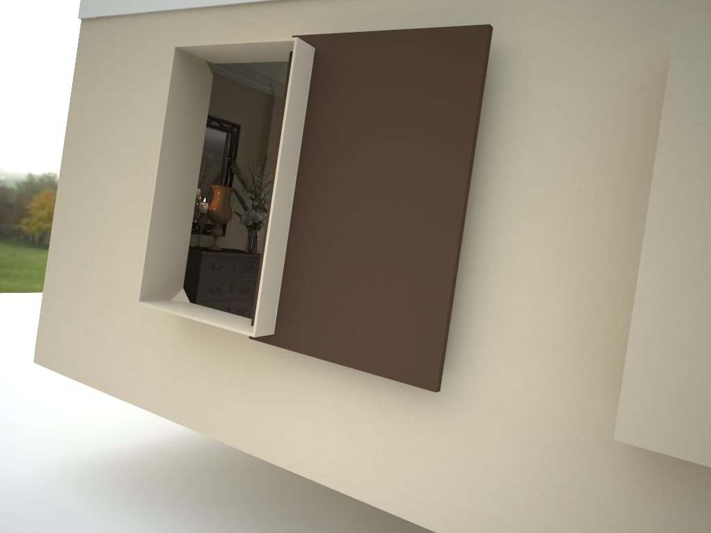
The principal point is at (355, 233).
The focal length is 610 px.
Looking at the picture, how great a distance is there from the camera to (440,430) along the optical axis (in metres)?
2.55

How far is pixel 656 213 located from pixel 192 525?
3.19 m

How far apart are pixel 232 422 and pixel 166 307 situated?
675 mm

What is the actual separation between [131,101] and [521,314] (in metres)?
2.67

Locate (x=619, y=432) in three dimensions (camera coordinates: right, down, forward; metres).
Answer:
(0.84, 0.63, 1.94)

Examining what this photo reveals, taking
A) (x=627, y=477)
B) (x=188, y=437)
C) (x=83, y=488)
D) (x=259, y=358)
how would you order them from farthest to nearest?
(x=188, y=437) > (x=83, y=488) > (x=259, y=358) > (x=627, y=477)

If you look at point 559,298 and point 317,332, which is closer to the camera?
point 559,298

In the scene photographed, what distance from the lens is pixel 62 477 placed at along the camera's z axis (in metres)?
4.08

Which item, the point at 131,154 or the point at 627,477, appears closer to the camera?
the point at 627,477

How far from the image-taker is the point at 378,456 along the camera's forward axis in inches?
106

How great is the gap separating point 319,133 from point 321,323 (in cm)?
86

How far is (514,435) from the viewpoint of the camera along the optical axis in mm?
2394

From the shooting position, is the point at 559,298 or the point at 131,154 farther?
the point at 131,154

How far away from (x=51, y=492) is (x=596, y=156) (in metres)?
3.74

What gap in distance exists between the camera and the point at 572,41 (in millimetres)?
2381

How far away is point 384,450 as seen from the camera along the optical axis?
2685 mm

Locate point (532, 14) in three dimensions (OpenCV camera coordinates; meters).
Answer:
(0.71, -0.88, 2.47)

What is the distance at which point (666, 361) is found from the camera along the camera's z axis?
74.3 inches

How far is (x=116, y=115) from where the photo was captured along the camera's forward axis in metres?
3.82

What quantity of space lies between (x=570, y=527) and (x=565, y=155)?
1.39m

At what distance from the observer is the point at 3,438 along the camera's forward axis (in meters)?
4.56

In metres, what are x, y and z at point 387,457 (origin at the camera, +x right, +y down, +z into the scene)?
(0.14, 0.97, 2.67)

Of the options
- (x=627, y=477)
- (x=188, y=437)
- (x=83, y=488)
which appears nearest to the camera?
(x=627, y=477)
